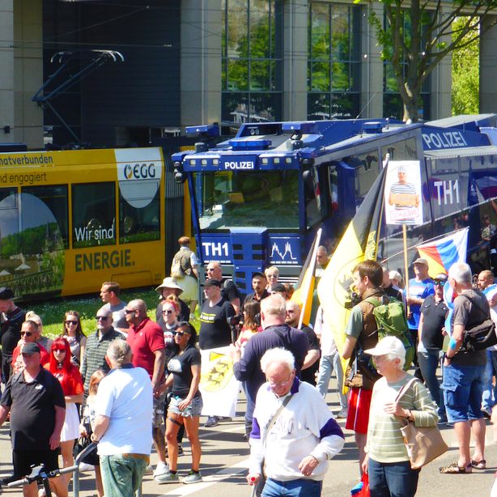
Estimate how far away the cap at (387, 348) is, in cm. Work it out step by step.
Edges: (363, 352), (405, 361)
Actual span ≈ 27.5 cm
Span in the image = √((405 − 363)² + (361 − 352)²) = 43 px
Focal length ≈ 2260 px
Distance from the camera = focal length × actual span / span in the image = 2260 × 27.5 / 43 = 1445.3 cm
